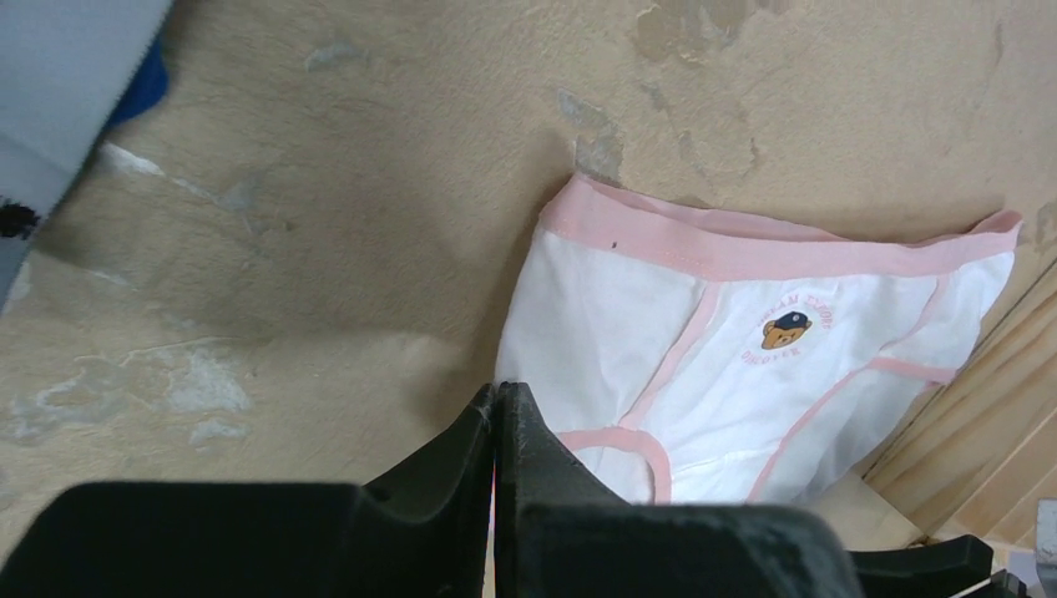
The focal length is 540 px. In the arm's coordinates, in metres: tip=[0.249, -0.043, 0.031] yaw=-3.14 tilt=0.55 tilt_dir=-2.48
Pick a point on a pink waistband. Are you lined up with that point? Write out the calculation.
Pink waistband: at (721, 246)
Going straight down, the gripper lands at: (477, 349)
Error right in the picture ≈ 0.086 m
Error up in the picture ≈ 0.023 m
Picture right, in the arm's axes = (cos(yaw), sin(yaw)) = (cos(-3.14), sin(-3.14)) = (-1.000, -0.002)
Picture up, in the arm's axes = (-sin(yaw), cos(yaw)) = (0.002, -1.000)
Move = error right × picture right + error up × picture up = 0.086 × (-1.000, -0.002) + 0.023 × (0.002, -1.000) = (-0.086, -0.023) m
Target = tip + move = (0.249, -0.043) + (-0.086, -0.023) = (0.163, -0.066) m
Length of the move = √((-0.086)² + (-0.023)²) = 0.089 m
Lined up (within 0.02 m)? 0.089 ≥ 0.02, so no
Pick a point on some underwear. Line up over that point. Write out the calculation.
Underwear: at (728, 343)
Going straight down, the gripper lands at: (477, 349)
Error right in the picture ≈ 0.101 m
Error up in the picture ≈ -0.021 m
Picture right, in the arm's axes = (cos(yaw), sin(yaw)) = (cos(-3.14), sin(-3.14)) = (-1.000, -0.002)
Picture up, in the arm's axes = (-sin(yaw), cos(yaw)) = (0.002, -1.000)
Move = error right × picture right + error up × picture up = 0.101 × (-1.000, -0.002) + (-0.021) × (0.002, -1.000) = (-0.101, 0.021) m
Target = tip + move = (0.249, -0.043) + (-0.101, 0.021) = (0.148, -0.022) m
Length of the move = √((-0.101)² + 0.021²) = 0.103 m
Lined up already (within 0.02 m)? 0.103 ≥ 0.02, so no
